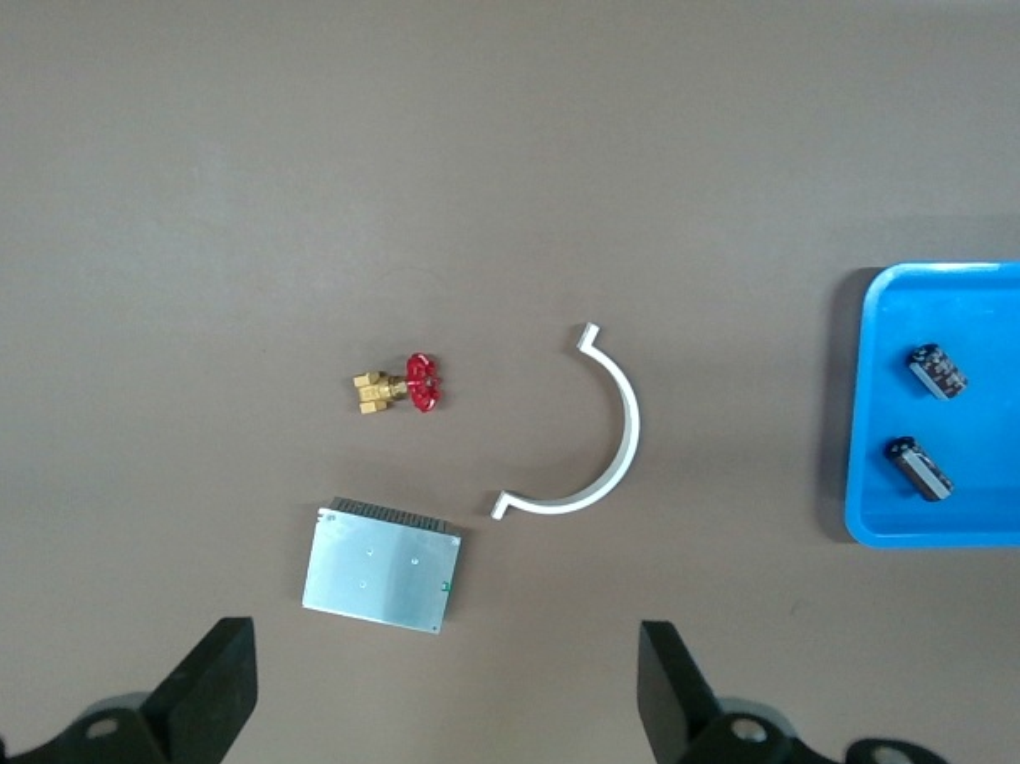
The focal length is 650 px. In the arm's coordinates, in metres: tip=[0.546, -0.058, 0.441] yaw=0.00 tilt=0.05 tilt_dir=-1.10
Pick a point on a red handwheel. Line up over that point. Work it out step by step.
Red handwheel: at (424, 385)
Spot straight below the gripper: (466, 413)
Error right in the picture ~ -0.034 m
Error up in the picture ~ 0.032 m
Picture right, in the arm's axes = (cos(yaw), sin(yaw)) = (cos(0.00), sin(0.00)) = (1.000, 0.000)
Picture up, in the arm's axes = (-sin(yaw), cos(yaw)) = (0.000, 1.000)
Move = error right * picture right + error up * picture up = -0.034 * (1.000, 0.000) + 0.032 * (0.000, 1.000) = (-0.034, 0.032) m
New position = tip + move = (0.546, -0.058) + (-0.034, 0.032) = (0.512, -0.026) m
Distance to move = sqrt((-0.034)**2 + 0.032**2) = 0.047 m
Lined up already (within 0.02 m)? 0.047 >= 0.02, so no
